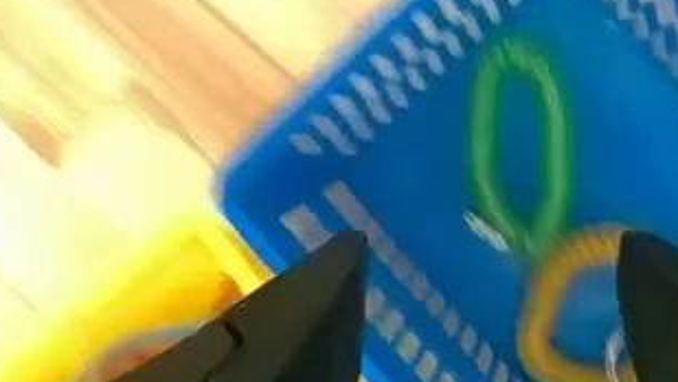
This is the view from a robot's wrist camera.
the surface at (286, 62) distance from lens (m): 0.22
the surface at (200, 135) distance from lens (m): 0.24
the surface at (139, 170) distance from lens (m): 0.24
the surface at (117, 80) distance from lens (m): 0.24
the surface at (663, 86) distance from lens (m): 0.19
